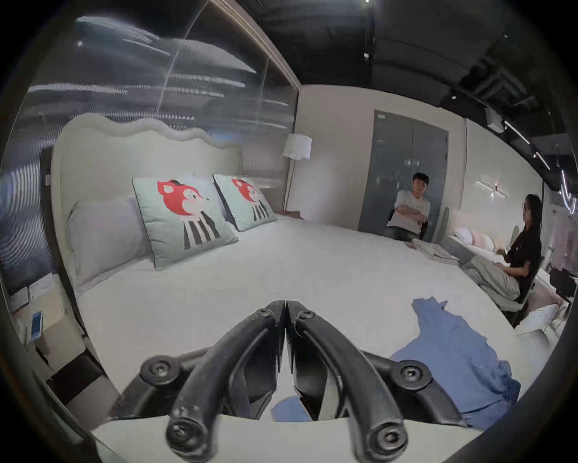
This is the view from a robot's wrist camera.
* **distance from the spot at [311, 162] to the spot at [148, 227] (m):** 2.7
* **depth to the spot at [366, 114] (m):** 2.3
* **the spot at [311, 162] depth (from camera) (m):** 2.8
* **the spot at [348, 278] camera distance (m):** 0.6
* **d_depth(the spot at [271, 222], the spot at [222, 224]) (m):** 0.5
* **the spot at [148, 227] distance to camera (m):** 0.5
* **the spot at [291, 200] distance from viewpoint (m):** 3.1
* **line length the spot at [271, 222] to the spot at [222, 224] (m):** 0.5
